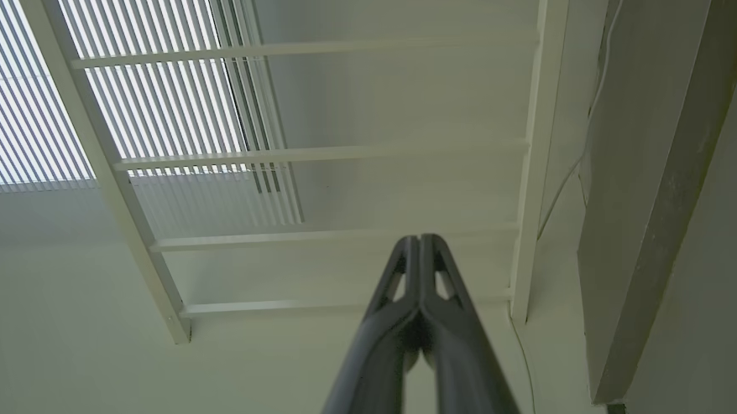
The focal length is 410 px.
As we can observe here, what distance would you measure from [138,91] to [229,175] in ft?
0.943

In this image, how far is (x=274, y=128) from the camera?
0.900m

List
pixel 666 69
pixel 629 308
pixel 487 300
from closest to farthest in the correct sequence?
pixel 666 69
pixel 629 308
pixel 487 300

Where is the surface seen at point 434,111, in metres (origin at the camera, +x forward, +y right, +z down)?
(0.967, 0.158, -0.227)

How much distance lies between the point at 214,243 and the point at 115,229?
47.0cm

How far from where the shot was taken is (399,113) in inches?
38.44

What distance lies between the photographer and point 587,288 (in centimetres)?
94.5

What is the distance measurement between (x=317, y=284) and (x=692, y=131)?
847 millimetres

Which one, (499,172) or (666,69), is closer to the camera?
(666,69)

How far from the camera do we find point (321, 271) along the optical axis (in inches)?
41.96

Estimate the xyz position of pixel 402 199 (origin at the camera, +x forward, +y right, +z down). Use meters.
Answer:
(1.088, 0.092, -0.021)

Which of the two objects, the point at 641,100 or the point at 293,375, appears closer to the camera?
the point at 641,100

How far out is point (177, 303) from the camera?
3.376 feet

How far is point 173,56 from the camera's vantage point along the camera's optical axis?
2.467ft

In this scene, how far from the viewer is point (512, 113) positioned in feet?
3.131

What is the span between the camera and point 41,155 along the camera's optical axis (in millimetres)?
1152

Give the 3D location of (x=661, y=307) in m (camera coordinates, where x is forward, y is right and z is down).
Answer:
(0.754, 0.582, 0.201)

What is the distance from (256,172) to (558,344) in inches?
33.82

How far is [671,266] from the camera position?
70.8 centimetres

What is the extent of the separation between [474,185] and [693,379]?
612mm

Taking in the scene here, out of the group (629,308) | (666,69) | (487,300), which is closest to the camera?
(666,69)

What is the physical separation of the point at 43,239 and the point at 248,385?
0.759 metres

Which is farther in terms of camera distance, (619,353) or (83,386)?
(83,386)
